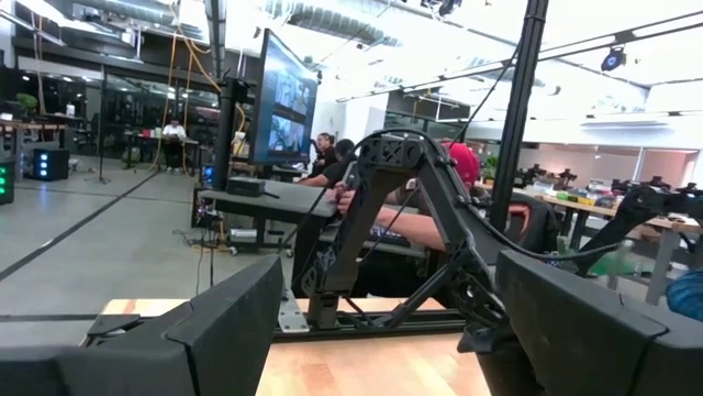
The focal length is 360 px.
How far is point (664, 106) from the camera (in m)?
5.022
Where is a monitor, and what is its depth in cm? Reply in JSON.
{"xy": [287, 89], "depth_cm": 131.9}
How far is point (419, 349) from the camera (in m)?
0.703
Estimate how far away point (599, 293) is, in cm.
7.4
